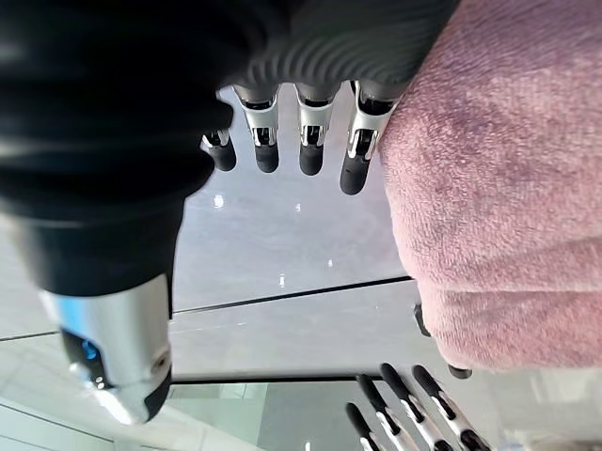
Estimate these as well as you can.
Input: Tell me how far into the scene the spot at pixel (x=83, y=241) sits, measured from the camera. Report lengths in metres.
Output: 0.054 m
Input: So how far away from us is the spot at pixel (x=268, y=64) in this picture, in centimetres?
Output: 7.5 cm
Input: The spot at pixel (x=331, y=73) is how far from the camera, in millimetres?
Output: 81 mm
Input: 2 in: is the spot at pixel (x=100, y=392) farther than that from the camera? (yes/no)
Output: yes
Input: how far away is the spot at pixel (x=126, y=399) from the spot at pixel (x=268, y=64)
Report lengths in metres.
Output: 0.091 m
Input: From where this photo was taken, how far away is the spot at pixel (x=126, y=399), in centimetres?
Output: 7.5 cm
